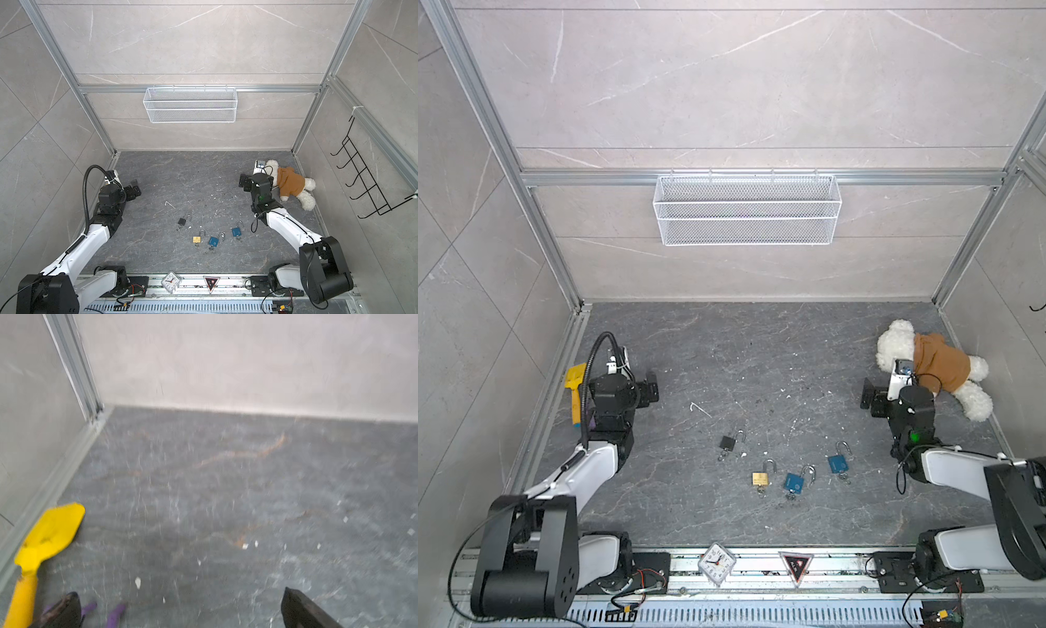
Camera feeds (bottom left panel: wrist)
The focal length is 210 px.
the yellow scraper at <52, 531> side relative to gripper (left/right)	left
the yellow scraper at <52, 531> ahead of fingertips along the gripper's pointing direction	138 millimetres
